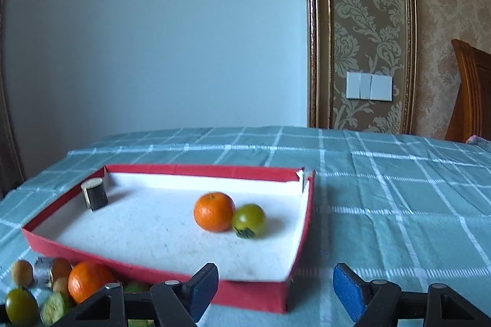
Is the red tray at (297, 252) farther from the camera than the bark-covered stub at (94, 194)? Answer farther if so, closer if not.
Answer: Closer.
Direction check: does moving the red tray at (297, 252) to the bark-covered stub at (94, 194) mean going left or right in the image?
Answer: Left.
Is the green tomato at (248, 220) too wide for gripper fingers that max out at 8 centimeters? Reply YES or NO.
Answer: NO.
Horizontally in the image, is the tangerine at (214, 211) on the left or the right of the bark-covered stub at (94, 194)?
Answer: Right.
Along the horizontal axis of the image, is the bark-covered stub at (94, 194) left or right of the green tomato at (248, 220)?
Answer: Left.
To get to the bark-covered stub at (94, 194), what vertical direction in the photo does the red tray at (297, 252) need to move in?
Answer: Up.
